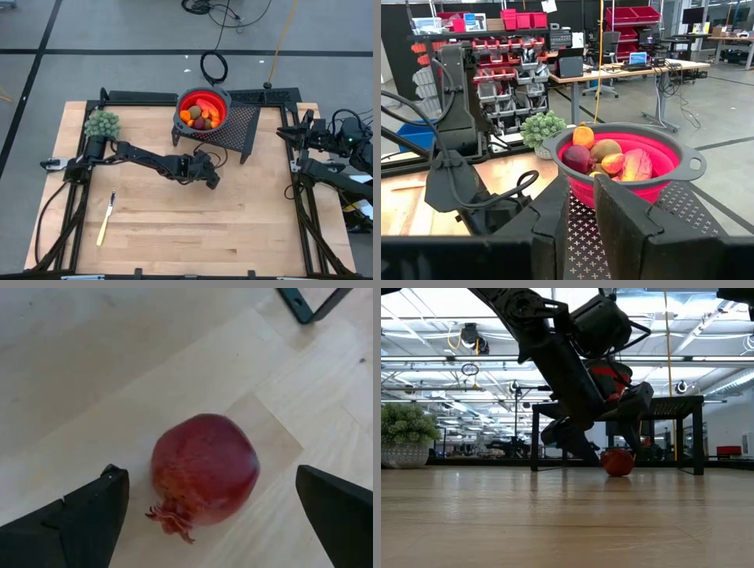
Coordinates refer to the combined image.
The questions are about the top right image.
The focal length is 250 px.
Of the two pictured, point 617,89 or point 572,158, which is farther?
point 617,89

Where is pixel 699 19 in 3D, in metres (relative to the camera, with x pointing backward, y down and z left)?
(-5.113, -2.416, -2.627)

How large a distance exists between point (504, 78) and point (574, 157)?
2105mm

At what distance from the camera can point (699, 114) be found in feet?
11.880

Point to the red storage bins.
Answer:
[509,48]

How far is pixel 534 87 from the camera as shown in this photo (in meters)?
2.399

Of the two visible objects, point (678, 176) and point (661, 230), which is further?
point (678, 176)

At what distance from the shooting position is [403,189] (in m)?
0.675

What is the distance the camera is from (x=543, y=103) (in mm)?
2519

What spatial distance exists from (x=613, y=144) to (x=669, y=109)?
379.3 centimetres

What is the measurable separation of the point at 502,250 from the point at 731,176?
2620 mm

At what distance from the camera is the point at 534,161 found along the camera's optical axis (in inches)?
31.59

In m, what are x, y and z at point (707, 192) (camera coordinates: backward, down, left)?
(-2.022, 0.414, -1.099)

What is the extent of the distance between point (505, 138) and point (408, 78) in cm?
419.7

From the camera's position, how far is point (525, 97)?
2461 mm

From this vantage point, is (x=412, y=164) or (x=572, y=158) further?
(x=412, y=164)

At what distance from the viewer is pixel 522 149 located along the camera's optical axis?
0.850 meters

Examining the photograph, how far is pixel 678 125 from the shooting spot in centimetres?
328.3

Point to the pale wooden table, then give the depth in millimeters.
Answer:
[391,204], 615 millimeters
